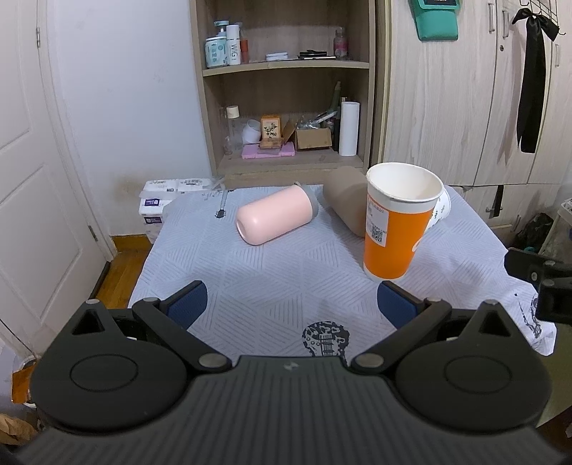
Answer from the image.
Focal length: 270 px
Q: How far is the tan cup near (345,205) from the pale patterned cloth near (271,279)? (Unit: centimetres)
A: About 14.9 cm
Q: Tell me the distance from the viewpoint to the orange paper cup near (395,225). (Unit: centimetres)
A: About 25.4 cm
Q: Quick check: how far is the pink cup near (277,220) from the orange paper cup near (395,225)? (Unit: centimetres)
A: About 17.1 cm
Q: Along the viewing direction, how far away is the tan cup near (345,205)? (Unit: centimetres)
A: About 38.0 cm
